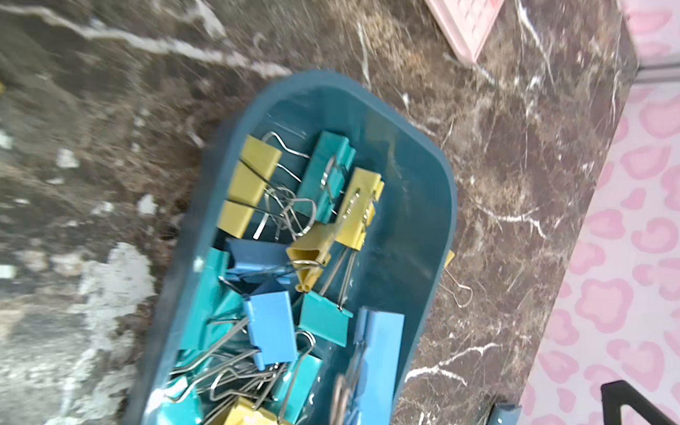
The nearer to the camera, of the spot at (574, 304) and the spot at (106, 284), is the spot at (106, 284).
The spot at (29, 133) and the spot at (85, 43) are 1.7 inches apart.
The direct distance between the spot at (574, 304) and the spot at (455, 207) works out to 22.5 inches.
